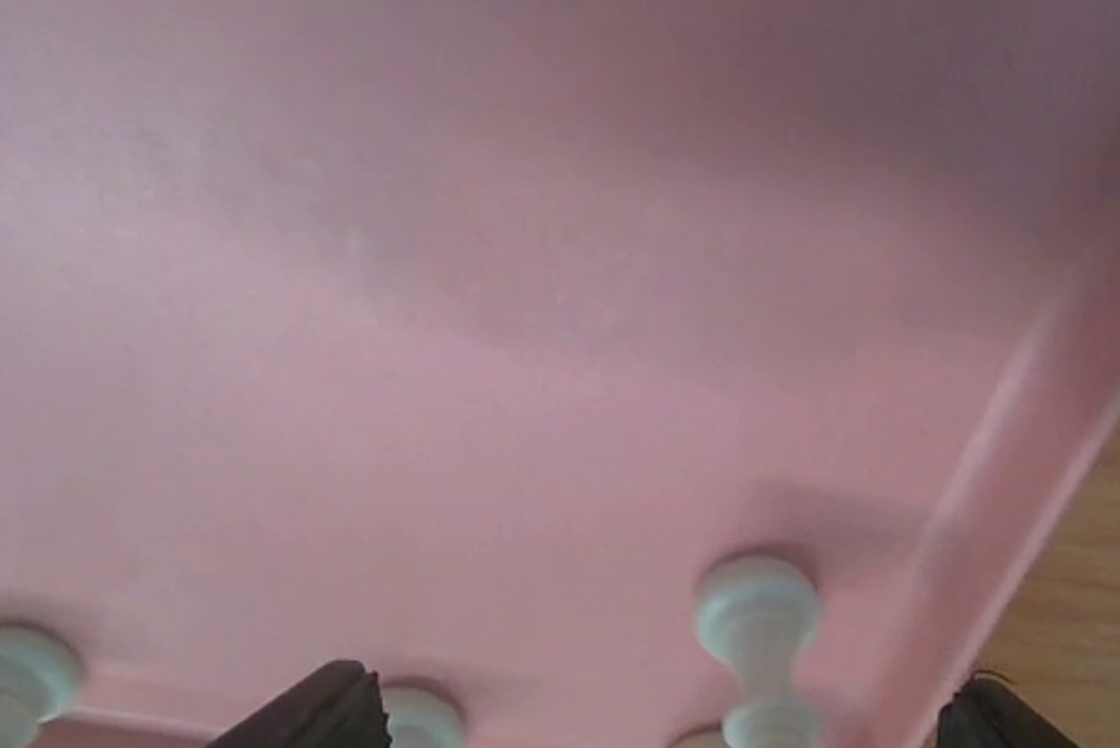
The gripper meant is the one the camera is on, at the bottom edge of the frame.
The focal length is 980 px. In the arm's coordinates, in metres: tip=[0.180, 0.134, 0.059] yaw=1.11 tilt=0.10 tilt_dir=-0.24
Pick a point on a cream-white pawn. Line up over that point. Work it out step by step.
Cream-white pawn: pixel (761, 609)
Spot straight below the gripper: (665, 445)
Error right in the picture ≈ 0.013 m
Error up in the picture ≈ -0.025 m
Picture right, in the arm's axes = (cos(yaw), sin(yaw)) = (cos(1.11), sin(1.11)) = (0.445, 0.896)
Picture up, in the arm's axes = (-sin(yaw), cos(yaw)) = (-0.896, 0.445)
Move = error right * picture right + error up * picture up = 0.013 * (0.445, 0.896) + (-0.025) * (-0.896, 0.445) = (0.028, 0.001) m
Target = tip + move = (0.180, 0.134) + (0.028, 0.001) = (0.208, 0.135) m
Length of the move = sqrt(0.028^2 + 0.001^2) = 0.028 m
Lined up to begin with (within 0.02 m)? 0.028 >= 0.02, so no
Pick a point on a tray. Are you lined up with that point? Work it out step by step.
Tray: pixel (438, 213)
Spot straight below the gripper: (665, 445)
Error right in the picture ≈ -0.028 m
Error up in the picture ≈ 0.035 m
Picture right, in the arm's axes = (cos(yaw), sin(yaw)) = (cos(1.11), sin(1.11)) = (0.445, 0.896)
Picture up, in the arm's axes = (-sin(yaw), cos(yaw)) = (-0.896, 0.445)
Move = error right * picture right + error up * picture up = -0.028 * (0.445, 0.896) + 0.035 * (-0.896, 0.445) = (-0.044, -0.010) m
Target = tip + move = (0.180, 0.134) + (-0.044, -0.010) = (0.136, 0.124) m
Length of the move = sqrt((-0.044)^2 + (-0.010)^2) = 0.045 m
Lined up (within 0.02 m)? 0.045 >= 0.02, so no
